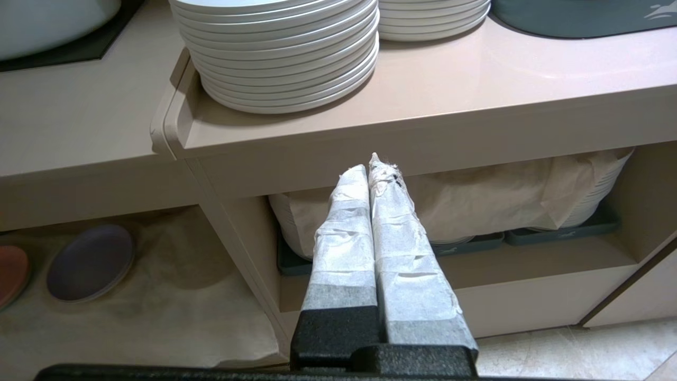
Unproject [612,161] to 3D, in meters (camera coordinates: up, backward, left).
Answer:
(0.055, -0.606, -0.495)

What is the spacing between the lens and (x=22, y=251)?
79.6cm

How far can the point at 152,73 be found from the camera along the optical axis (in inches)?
19.16

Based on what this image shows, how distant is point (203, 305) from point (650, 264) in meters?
1.000

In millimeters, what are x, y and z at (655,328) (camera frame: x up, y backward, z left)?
(-401, -985, -928)

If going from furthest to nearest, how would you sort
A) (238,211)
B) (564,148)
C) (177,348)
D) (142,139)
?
1. (177,348)
2. (238,211)
3. (564,148)
4. (142,139)

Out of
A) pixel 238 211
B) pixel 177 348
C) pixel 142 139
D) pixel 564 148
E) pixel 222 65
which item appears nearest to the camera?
pixel 222 65

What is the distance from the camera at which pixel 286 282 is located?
76.3cm

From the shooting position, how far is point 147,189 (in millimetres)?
413

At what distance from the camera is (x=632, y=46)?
427 millimetres

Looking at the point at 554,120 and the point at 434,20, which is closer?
the point at 554,120

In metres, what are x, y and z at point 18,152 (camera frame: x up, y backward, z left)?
(0.046, -0.391, 0.372)

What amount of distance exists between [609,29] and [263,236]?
63.3 cm

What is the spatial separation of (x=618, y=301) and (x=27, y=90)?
133.1 centimetres

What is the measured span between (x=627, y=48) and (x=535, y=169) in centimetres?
23.8

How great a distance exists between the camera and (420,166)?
1.394 feet

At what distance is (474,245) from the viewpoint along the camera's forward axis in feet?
2.573

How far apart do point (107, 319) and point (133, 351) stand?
86 mm

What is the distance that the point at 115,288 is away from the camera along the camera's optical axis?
730 millimetres

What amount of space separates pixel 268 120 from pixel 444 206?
0.397 m

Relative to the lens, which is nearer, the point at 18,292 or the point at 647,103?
the point at 647,103

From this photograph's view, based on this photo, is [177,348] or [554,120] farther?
[177,348]

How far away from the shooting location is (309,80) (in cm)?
35.9
